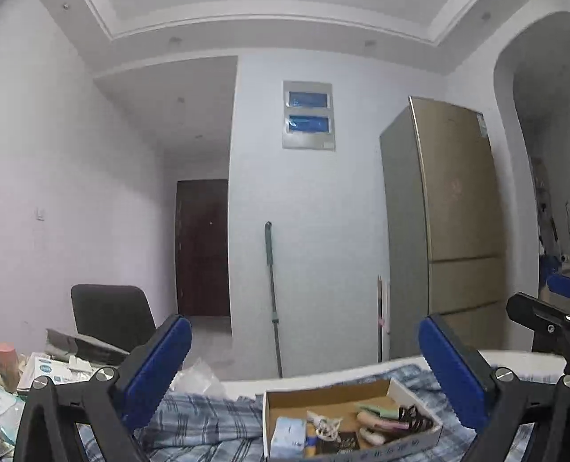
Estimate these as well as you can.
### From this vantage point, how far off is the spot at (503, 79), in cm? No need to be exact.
Around 124 cm

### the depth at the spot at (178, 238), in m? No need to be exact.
Around 4.15 m

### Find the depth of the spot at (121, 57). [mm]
Around 1539 mm

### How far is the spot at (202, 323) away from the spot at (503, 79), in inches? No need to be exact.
Around 176 in

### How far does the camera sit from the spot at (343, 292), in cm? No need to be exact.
Around 155 cm

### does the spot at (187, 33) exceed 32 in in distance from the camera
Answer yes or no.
Yes

